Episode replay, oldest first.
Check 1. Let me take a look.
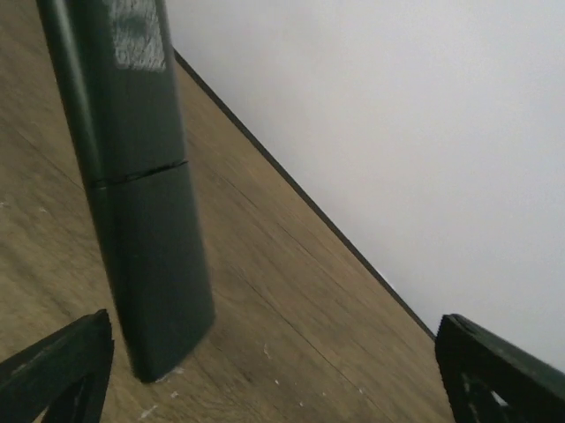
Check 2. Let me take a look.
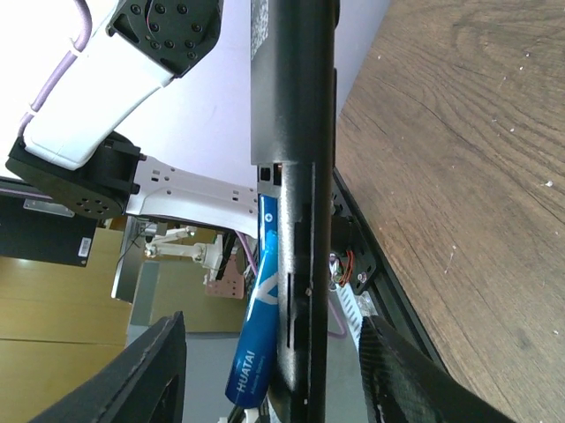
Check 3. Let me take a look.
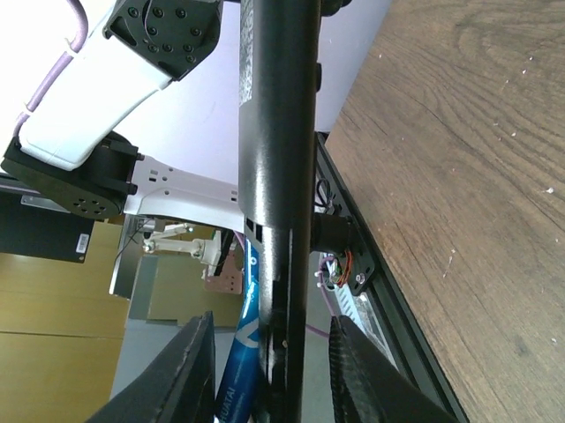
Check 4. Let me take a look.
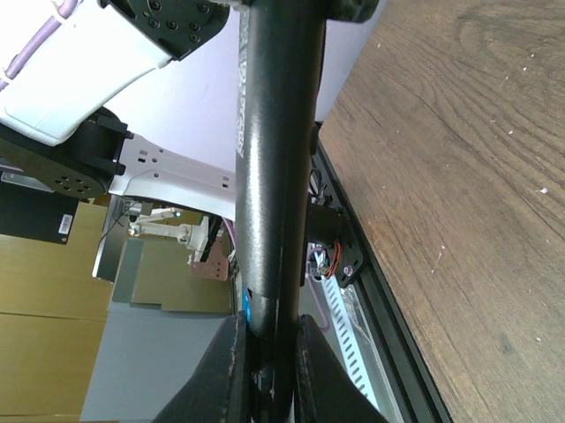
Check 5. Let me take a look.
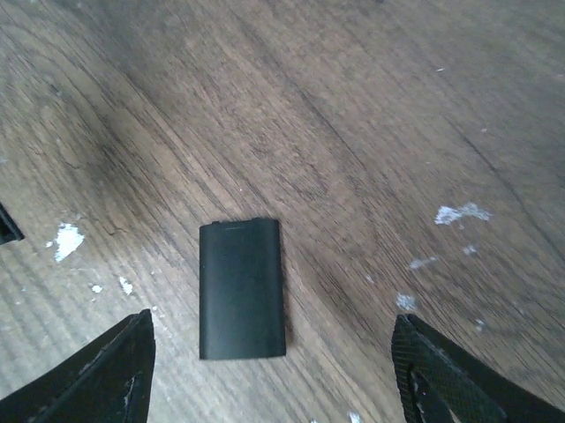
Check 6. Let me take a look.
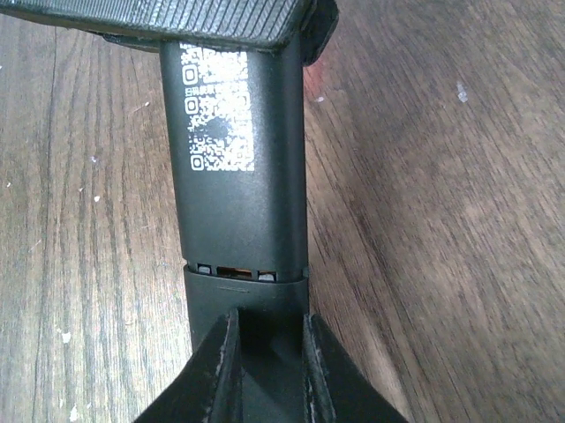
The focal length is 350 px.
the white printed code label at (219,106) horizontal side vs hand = left
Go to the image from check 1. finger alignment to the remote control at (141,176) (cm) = left by 4, up by 4
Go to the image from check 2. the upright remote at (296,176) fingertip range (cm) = 5
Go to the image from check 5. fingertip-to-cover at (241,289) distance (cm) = 6
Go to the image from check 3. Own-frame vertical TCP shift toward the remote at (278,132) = up
